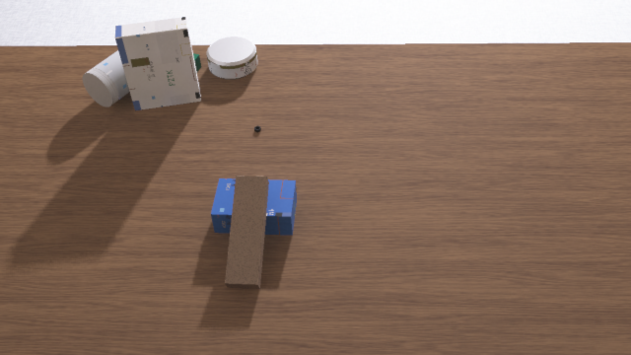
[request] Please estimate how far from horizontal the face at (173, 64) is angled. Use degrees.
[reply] About 90°
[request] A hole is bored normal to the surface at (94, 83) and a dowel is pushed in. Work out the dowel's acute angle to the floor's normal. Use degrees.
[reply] About 90°
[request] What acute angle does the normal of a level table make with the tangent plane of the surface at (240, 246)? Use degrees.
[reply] About 67°
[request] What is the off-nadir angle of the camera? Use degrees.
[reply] About 45°
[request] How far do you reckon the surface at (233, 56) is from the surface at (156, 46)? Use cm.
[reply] About 15 cm
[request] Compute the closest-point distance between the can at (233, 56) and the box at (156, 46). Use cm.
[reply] About 4 cm
